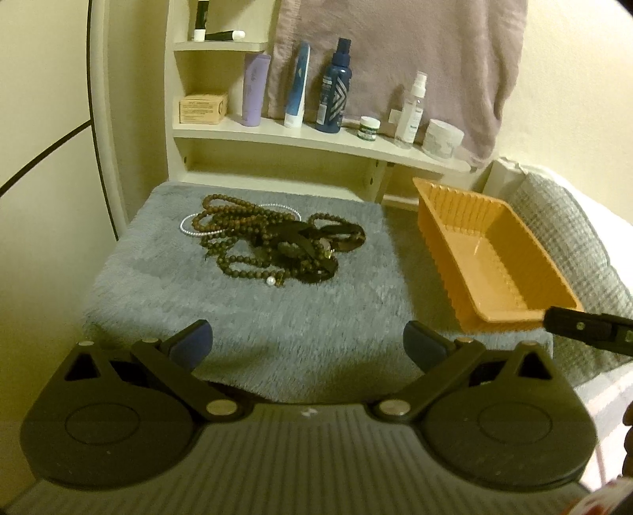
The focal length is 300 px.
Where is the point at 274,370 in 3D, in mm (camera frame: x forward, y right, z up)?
(244, -31, -105)

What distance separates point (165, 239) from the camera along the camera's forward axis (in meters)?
0.336

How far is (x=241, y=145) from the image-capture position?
1.630ft

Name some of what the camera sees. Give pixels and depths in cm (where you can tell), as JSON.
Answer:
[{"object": "dark strap", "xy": [332, 234], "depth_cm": 35.8}, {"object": "thin white bead string", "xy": [190, 226]}, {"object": "hanging mauve cloth", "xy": [415, 52], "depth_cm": 37.3}, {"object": "grey fluffy mat", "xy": [277, 337], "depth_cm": 26.8}, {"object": "cream shelf", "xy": [301, 137], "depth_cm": 40.0}]

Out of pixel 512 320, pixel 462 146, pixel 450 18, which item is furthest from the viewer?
pixel 462 146

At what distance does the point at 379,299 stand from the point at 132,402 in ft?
0.972

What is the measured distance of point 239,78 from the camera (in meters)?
0.413

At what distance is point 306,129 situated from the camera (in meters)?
0.428

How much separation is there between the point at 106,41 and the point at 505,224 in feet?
2.464

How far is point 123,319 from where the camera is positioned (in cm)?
24.6

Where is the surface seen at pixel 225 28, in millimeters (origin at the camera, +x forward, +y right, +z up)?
(350, -132, 349)

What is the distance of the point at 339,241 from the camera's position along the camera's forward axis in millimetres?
380

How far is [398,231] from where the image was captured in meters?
0.430

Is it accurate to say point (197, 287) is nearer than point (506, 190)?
Yes

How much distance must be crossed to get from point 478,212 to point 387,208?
0.166 m

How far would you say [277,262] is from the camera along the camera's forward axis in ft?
1.097

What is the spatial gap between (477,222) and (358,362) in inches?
13.90

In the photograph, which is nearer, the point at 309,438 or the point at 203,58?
the point at 309,438
